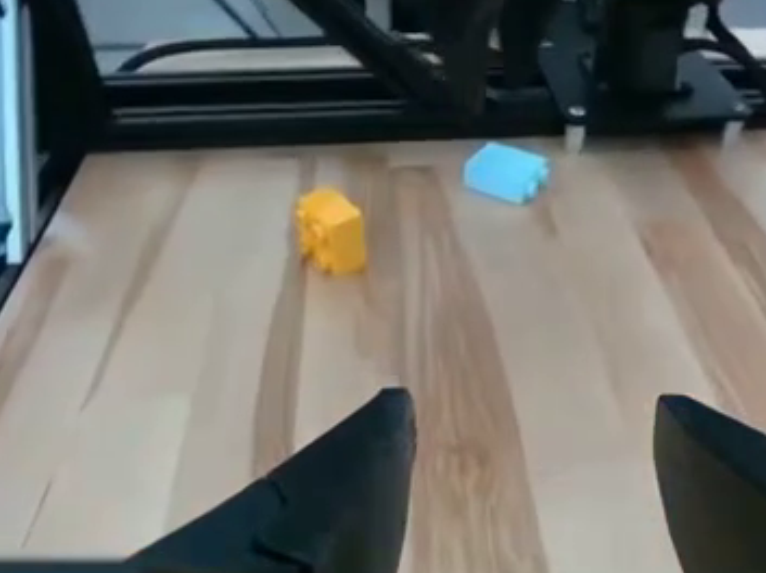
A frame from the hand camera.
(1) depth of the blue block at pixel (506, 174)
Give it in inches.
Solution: 15.9 inches
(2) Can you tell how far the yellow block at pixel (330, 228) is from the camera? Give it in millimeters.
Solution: 338 millimeters
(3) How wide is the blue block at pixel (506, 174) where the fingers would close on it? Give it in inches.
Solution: 1.8 inches
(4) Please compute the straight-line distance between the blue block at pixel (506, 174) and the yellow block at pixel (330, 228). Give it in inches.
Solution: 4.6 inches
